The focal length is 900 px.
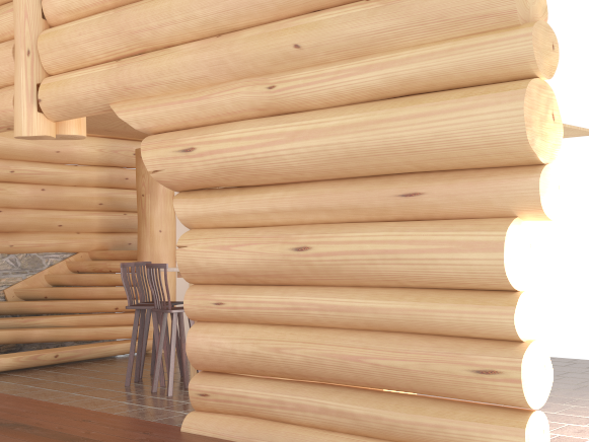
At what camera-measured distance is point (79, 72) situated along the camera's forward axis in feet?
27.4

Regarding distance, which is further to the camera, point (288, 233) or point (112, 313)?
point (112, 313)

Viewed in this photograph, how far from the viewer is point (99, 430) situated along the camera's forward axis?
721 cm

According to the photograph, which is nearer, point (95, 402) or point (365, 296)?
point (365, 296)

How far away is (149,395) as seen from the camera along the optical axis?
29.2 feet

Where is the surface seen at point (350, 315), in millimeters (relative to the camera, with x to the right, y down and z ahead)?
(382, 652, 6204)

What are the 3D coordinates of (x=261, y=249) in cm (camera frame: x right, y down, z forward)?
(-25, 22, 671)

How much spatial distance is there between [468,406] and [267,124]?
252cm

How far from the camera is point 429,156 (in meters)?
5.82

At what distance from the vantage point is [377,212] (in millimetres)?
6208

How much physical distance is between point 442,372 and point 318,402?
1080 mm

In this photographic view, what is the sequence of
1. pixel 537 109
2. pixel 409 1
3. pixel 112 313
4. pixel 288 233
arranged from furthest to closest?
pixel 112 313 > pixel 288 233 > pixel 409 1 > pixel 537 109

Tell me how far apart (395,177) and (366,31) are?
1.01 metres

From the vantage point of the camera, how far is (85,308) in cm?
1239

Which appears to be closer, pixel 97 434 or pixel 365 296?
pixel 365 296

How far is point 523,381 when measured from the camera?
17.6 feet

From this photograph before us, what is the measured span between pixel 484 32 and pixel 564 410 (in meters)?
3.86

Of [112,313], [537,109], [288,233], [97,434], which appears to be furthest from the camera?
[112,313]

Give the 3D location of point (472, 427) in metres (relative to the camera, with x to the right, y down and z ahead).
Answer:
(1.09, 1.27, 5.57)

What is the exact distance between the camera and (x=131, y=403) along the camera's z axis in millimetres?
8436

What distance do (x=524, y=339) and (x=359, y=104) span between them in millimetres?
1954

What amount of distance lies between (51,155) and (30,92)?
4.25 metres

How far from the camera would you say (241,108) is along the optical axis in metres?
7.00
